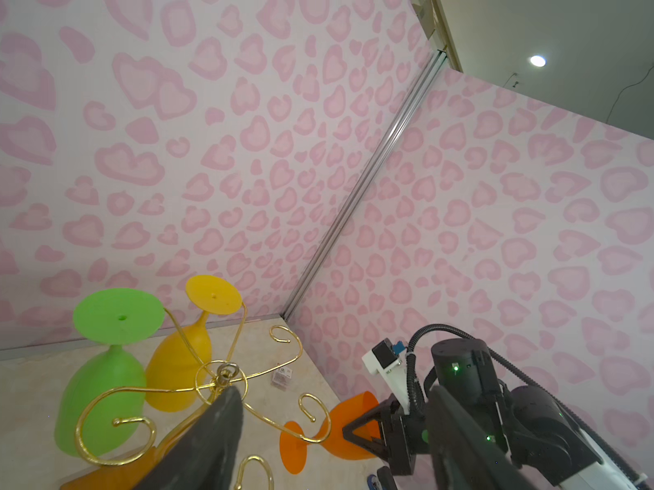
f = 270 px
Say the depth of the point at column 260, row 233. Depth: 30.2 inches.
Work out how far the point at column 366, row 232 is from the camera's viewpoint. Its depth is about 35.8 inches.
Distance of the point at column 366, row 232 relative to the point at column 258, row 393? Approximately 21.2 inches.
